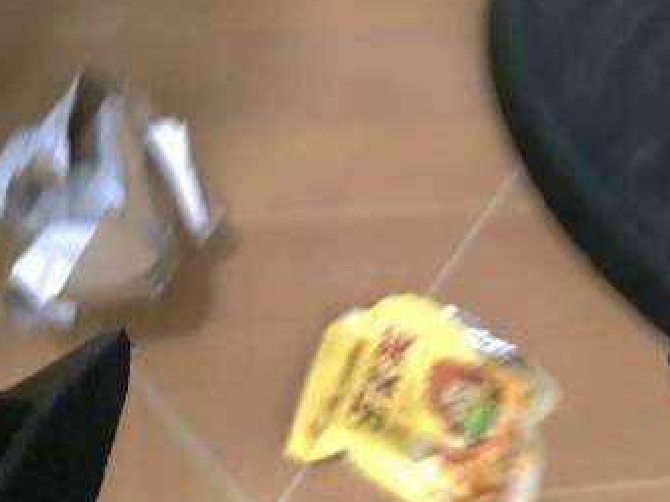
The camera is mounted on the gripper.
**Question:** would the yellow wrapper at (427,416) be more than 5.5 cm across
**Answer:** Yes

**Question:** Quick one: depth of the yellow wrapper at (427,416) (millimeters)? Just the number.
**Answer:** 340

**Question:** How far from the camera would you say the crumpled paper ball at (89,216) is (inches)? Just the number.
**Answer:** 11.9

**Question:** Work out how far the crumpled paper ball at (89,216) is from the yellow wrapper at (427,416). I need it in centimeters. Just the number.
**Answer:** 18.5

